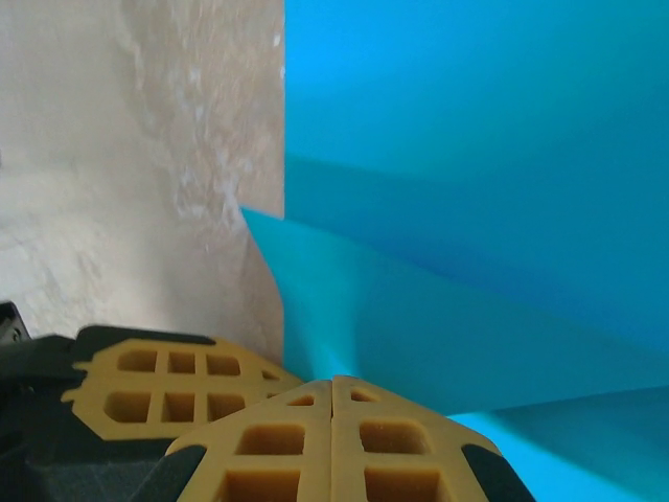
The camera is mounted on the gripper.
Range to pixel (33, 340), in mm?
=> Its depth is about 114 millimetres.
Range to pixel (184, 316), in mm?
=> Its depth is about 172 millimetres.
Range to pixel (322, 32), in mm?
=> Its depth is about 89 millimetres.
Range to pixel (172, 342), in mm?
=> Its depth is about 127 millimetres.
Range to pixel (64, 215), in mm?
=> Its depth is about 231 millimetres.
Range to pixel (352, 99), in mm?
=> Its depth is about 89 millimetres.
